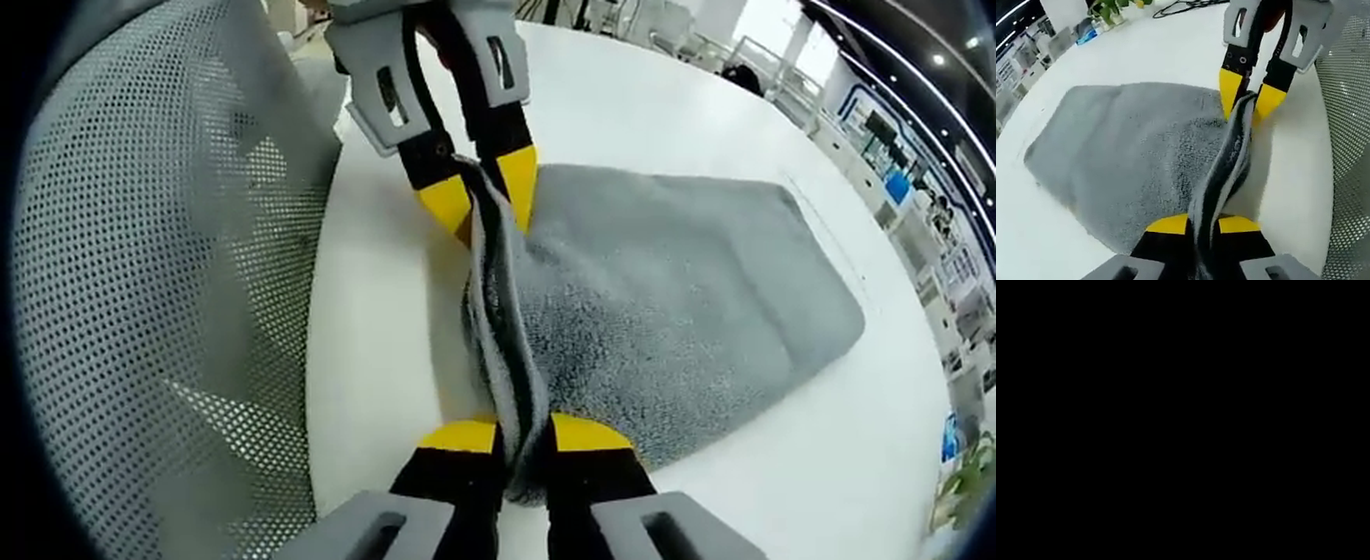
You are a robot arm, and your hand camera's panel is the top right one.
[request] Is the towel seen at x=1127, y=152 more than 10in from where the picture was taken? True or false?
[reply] False.
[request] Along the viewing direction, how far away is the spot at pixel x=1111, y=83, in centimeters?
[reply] 30.0cm.
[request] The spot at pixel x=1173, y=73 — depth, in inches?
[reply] 9.9in.
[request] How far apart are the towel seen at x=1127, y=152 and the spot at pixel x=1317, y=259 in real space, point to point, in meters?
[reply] 0.185m.
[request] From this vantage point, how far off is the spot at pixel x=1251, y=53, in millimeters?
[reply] 126mm.
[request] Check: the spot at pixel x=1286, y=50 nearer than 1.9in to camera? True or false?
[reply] False.
